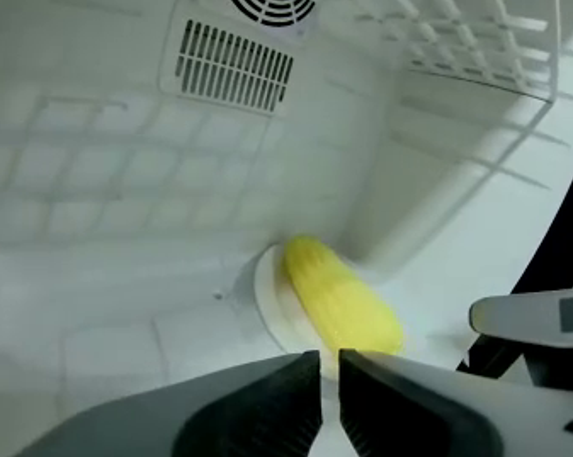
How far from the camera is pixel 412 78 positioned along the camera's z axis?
23.2 cm

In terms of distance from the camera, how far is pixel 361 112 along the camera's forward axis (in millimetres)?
252

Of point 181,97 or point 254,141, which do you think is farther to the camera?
point 254,141

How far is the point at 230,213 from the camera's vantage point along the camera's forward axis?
23.1 centimetres

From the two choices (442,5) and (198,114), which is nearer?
(442,5)

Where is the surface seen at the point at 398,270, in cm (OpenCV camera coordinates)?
(12.7, 4.9, 27.0)

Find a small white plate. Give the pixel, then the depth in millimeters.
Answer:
(269, 293), 236 millimeters

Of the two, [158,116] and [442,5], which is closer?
[442,5]

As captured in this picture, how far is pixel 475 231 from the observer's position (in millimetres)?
201

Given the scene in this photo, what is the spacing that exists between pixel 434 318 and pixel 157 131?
30.6 cm

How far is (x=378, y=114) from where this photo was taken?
0.263m

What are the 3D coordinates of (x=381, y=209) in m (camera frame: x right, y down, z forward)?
(0.109, -0.022, 0.281)

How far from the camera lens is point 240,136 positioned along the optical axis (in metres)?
0.203

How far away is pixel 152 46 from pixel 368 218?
266 mm

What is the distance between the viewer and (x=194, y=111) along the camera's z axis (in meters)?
0.173

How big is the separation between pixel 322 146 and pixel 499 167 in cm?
17.0

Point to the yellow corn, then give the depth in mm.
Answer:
(337, 296), 182 mm

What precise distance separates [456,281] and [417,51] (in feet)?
0.733

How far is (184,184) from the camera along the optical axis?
195 mm
